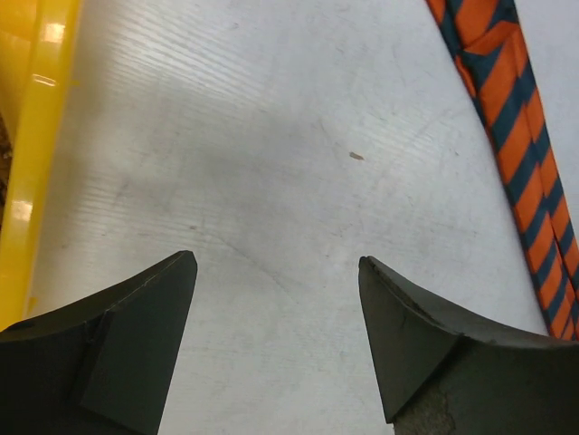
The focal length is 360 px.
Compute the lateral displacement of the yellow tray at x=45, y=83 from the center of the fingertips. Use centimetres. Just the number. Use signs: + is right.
-9.0
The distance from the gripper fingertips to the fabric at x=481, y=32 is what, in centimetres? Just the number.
22.4
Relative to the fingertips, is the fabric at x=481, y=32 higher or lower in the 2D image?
higher
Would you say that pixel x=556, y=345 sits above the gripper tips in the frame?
no
